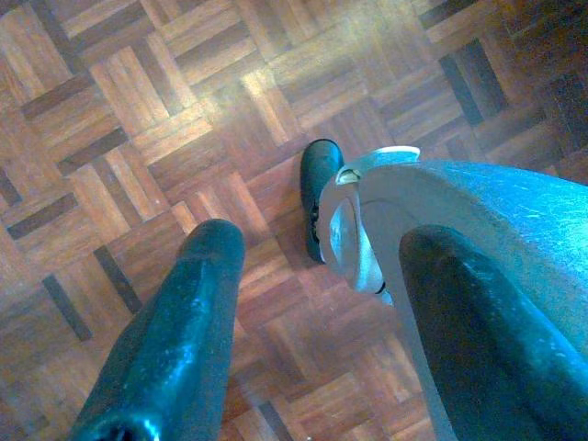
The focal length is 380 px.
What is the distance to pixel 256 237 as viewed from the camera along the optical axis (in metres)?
0.640

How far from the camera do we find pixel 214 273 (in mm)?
71

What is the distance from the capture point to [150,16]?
0.590m

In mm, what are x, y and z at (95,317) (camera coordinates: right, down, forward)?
(-347, 173, 649)

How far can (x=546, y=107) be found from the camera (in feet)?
2.042

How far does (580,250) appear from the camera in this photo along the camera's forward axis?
0.298 ft

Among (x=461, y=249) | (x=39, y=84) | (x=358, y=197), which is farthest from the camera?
(x=39, y=84)

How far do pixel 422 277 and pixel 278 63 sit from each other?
581mm

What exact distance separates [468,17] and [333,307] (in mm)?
541

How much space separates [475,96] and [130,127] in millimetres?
580

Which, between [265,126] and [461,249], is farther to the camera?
[265,126]

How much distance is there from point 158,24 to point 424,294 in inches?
25.61

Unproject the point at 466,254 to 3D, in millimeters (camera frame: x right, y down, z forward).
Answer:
(38, 8, 79)

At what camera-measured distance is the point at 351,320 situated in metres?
0.667

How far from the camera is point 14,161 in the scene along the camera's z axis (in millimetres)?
613

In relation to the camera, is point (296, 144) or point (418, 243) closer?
point (418, 243)

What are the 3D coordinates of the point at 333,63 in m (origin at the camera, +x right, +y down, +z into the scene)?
(0.069, -0.255, 0.605)

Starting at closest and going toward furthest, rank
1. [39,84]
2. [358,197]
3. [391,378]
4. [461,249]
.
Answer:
[461,249] < [358,197] < [39,84] < [391,378]

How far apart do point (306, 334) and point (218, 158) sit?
34.8 cm

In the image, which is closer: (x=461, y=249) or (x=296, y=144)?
(x=461, y=249)

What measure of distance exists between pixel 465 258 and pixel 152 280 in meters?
0.641

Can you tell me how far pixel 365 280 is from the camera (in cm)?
28.5

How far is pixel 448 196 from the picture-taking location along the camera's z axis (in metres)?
0.139
